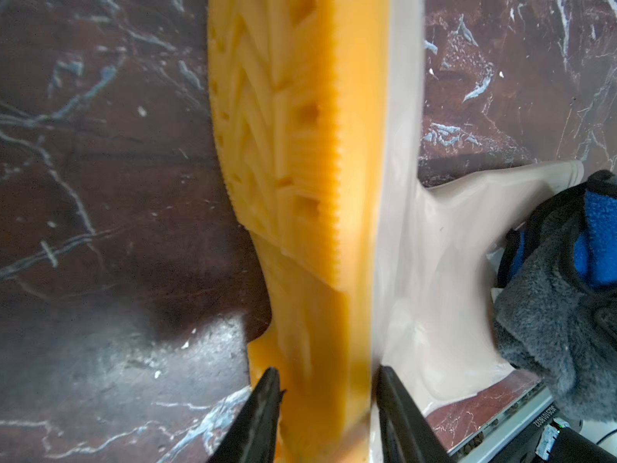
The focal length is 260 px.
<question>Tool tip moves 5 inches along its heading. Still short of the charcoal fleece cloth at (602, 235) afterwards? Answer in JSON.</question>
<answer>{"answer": false}</answer>
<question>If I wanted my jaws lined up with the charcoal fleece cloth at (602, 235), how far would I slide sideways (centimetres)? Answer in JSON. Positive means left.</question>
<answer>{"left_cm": -16.1}</answer>
